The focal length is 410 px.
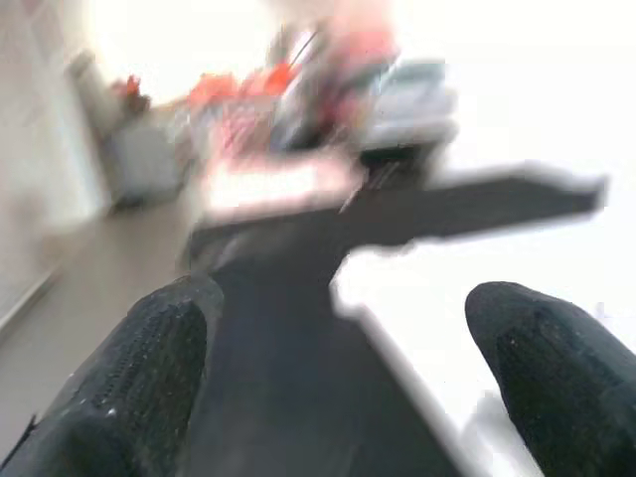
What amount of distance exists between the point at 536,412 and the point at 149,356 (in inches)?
2.76

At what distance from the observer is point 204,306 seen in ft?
0.283

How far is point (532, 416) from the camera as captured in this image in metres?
0.075

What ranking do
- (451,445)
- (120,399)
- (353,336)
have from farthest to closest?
(353,336) > (451,445) > (120,399)

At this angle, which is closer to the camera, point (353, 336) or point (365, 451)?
point (365, 451)

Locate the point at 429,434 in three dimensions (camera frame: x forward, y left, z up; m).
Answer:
(0.313, -0.083, -0.157)

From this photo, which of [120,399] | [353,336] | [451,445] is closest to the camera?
[120,399]

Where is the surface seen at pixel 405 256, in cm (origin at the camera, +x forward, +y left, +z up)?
(52.8, -10.8, -2.9)

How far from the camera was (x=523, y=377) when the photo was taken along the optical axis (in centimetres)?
7.8

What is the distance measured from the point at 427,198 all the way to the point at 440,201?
0.096 feet

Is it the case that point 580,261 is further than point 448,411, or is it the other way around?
point 580,261

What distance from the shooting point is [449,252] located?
20.47 inches

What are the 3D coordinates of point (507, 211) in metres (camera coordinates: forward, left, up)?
(0.799, -0.365, 0.046)

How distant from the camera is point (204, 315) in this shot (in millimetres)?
86

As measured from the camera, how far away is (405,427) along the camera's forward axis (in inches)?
12.61

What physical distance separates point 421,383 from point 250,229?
0.533 metres

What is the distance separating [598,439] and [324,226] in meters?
0.746

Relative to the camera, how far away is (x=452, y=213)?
0.806m

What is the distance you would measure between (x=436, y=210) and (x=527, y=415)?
776mm

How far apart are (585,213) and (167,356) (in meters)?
0.877

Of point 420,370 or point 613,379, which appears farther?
point 420,370

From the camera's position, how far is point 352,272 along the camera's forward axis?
1.817 feet

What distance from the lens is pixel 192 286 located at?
8.8 centimetres
